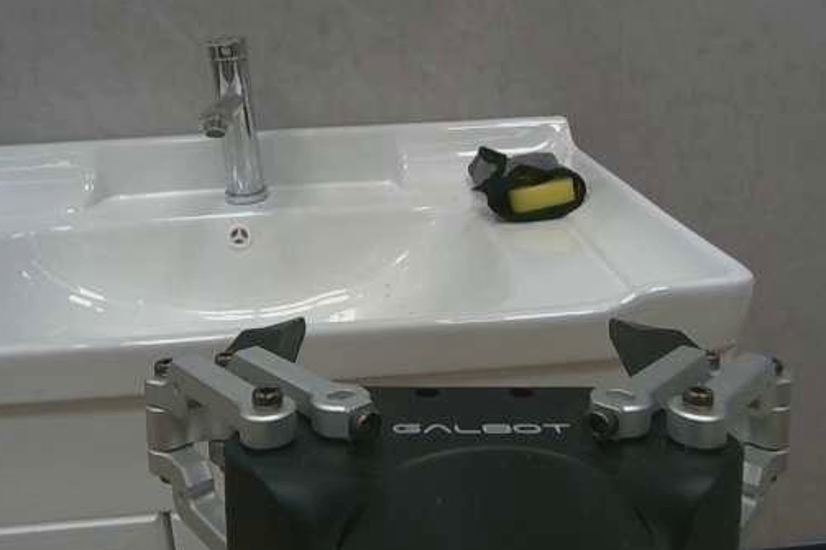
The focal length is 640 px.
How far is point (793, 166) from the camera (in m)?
0.89
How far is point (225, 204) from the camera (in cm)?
75.7
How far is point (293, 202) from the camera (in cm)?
74.8
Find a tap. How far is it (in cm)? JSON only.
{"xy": [229, 117], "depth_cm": 65.4}
